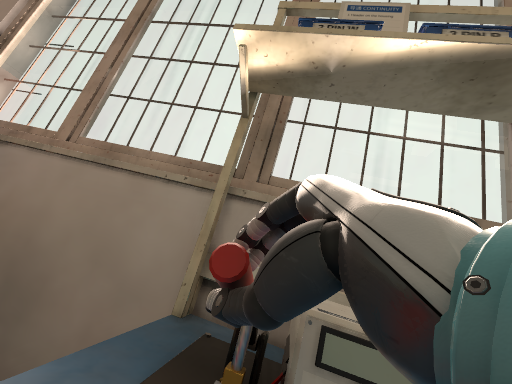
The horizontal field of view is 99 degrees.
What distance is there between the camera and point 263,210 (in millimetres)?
166

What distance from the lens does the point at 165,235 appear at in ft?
2.301

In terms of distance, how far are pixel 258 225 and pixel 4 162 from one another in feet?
4.185

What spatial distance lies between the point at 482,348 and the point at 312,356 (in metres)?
0.267

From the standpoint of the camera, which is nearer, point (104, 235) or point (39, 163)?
point (104, 235)

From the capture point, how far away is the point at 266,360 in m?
0.429

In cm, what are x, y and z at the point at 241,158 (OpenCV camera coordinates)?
(-5.2, -12.1, 79.7)

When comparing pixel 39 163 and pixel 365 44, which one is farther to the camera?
pixel 39 163

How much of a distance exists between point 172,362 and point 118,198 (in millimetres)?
611

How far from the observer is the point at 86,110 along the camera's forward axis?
991 millimetres

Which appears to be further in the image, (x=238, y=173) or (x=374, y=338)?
(x=238, y=173)

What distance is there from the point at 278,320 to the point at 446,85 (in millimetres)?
704

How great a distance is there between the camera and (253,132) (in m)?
0.826

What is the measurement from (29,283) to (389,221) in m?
1.049

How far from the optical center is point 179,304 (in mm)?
559

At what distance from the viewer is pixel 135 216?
0.738 meters

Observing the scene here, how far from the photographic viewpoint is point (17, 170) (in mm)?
880

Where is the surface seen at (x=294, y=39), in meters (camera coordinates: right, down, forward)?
(0.093, -0.367, 0.532)

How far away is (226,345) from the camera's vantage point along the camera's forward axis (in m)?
0.443

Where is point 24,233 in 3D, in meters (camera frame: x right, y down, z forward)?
(-0.816, 0.146, 0.779)

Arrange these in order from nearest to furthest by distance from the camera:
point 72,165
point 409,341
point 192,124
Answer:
point 409,341 < point 72,165 < point 192,124

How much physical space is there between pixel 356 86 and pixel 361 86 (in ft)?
0.041

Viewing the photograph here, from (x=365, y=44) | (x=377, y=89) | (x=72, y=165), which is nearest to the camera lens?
(x=365, y=44)
